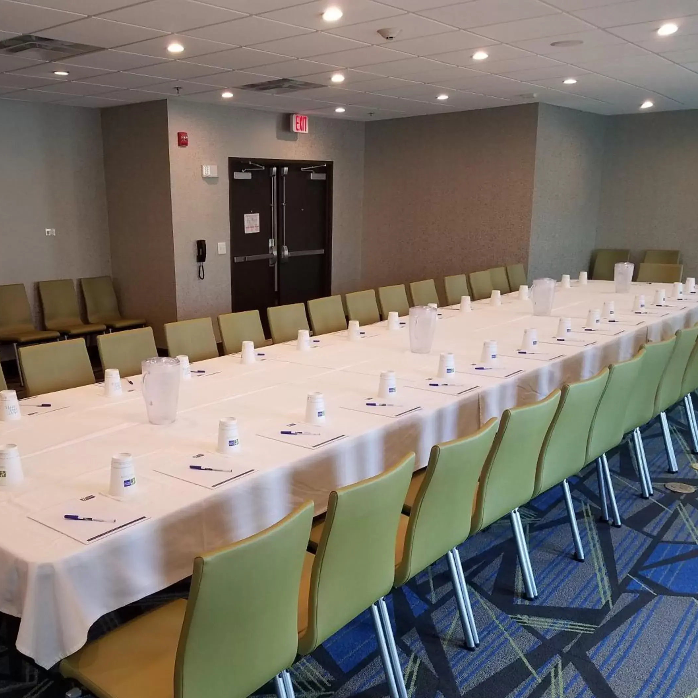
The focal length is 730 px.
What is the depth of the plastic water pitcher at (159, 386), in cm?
327.5
